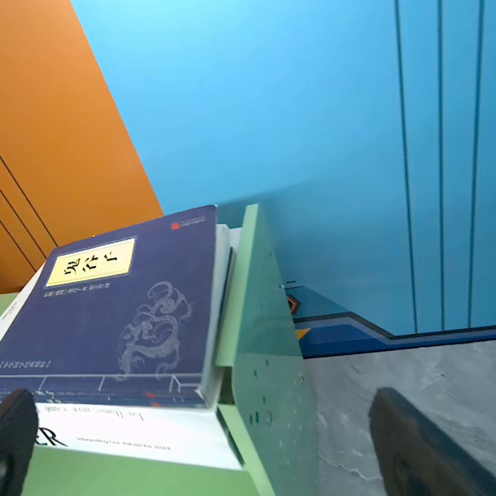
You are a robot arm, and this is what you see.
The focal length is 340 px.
I need to move sideways to line up with the yellow label, and the move is 0.078m left.
Laterally, the blue book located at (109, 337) lies away from the gripper tips by 0.061m left.
The approach-axis offset between the TCP and the blue book is 0.115m.
The forward distance from the fingertips along the gripper's axis to the yellow label is 0.183m.
